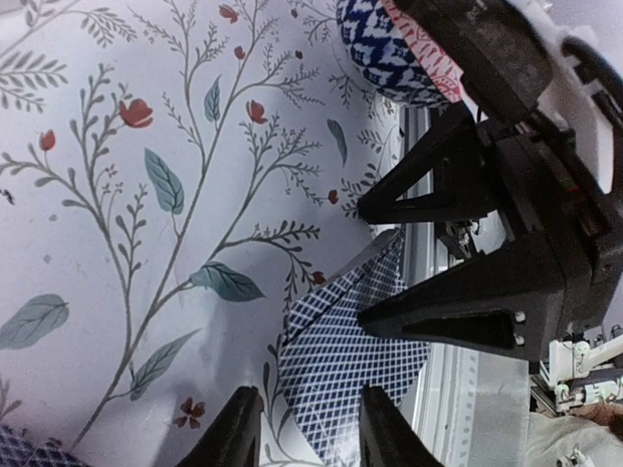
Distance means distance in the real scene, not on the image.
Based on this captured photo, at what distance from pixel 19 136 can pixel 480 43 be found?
12.6cm

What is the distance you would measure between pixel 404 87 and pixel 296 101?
6.3cm

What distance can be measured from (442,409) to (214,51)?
26.5 cm

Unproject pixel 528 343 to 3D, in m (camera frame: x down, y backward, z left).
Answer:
(0.042, -0.107, -0.082)

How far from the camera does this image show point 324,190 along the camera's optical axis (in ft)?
0.545

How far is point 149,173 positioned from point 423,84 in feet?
0.479

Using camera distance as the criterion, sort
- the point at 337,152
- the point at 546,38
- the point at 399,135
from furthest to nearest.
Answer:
the point at 399,135
the point at 337,152
the point at 546,38

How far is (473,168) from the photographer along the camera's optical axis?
0.156 m

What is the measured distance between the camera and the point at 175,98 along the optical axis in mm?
112

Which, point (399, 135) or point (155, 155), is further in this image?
point (399, 135)

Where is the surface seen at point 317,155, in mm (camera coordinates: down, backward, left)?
(-39, -168, -3)

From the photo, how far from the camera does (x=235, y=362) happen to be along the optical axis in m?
0.110

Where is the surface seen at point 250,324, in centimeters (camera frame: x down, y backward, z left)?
(3.3, -11.8, 2.2)

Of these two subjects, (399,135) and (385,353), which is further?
(399,135)

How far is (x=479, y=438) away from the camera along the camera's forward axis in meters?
0.277

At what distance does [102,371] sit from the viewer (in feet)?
0.253

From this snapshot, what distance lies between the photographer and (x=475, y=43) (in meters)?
0.069

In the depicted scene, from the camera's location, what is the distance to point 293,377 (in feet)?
0.388

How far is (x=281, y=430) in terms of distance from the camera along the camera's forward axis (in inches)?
4.58

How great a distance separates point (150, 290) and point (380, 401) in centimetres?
7.2

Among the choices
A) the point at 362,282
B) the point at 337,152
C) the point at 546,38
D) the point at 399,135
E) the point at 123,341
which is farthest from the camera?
the point at 399,135

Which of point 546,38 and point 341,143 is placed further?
point 341,143

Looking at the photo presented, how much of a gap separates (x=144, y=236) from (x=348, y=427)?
0.106 m
